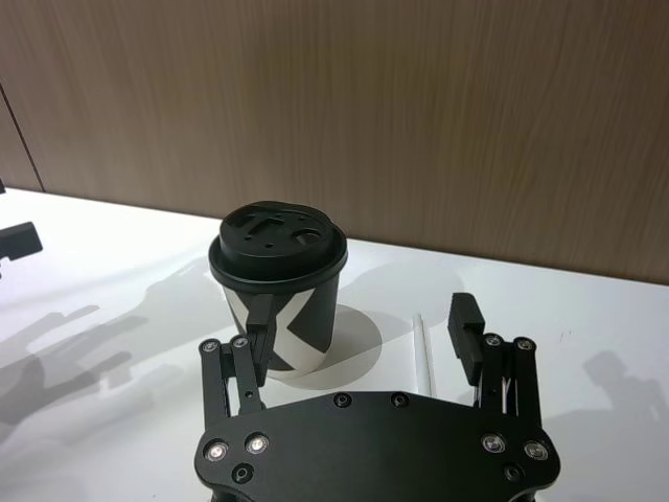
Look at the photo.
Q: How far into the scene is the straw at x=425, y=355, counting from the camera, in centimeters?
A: Roughly 32.1cm from the viewpoint.
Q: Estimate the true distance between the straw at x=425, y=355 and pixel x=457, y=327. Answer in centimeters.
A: Approximately 16.5cm.
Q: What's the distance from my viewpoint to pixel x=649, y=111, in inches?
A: Roughly 12.3in.
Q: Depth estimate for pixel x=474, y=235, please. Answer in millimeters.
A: Estimated at 409mm.
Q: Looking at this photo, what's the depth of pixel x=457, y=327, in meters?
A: Roughly 0.165m from the viewpoint.
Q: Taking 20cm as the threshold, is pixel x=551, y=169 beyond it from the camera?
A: Yep
